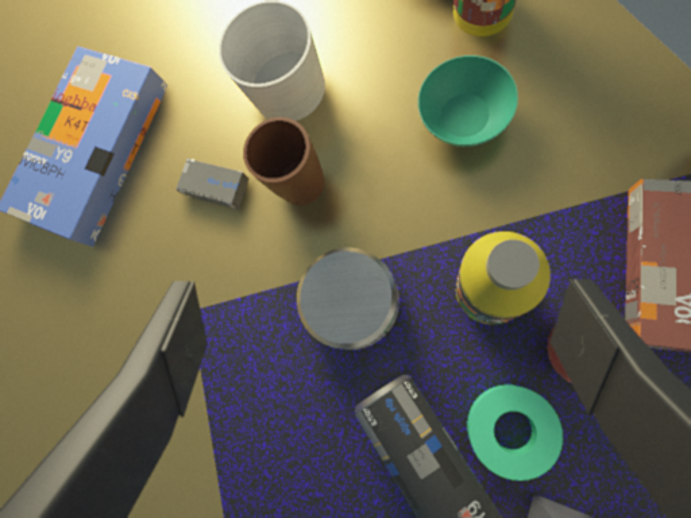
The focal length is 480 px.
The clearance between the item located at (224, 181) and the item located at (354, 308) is 10.3 centimeters.
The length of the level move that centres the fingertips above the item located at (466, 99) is 21.3 centimeters.
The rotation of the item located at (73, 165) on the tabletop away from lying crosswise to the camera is 68°.
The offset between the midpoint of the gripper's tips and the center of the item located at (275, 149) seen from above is 18.8 centimeters.
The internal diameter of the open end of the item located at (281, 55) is 8.0 centimeters.
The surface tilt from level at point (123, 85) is 0°.
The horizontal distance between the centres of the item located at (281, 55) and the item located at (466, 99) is 17.9 centimeters.
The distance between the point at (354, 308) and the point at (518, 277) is 14.4 centimeters.
